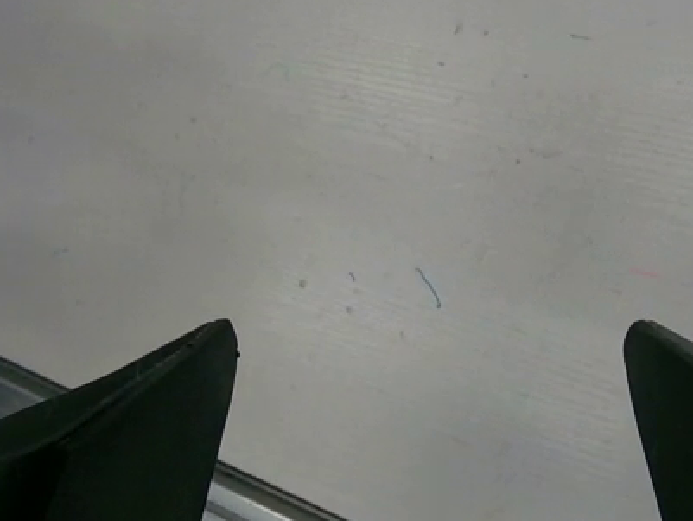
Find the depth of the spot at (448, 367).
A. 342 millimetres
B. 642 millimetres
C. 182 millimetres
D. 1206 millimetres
A
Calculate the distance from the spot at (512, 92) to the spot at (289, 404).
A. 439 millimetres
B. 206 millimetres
B
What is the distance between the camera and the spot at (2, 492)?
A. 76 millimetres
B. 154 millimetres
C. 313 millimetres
A
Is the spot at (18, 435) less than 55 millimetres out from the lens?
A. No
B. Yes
A
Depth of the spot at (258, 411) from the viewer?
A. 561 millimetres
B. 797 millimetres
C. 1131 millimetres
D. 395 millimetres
D
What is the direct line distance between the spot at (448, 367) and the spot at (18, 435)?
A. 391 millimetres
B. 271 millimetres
B
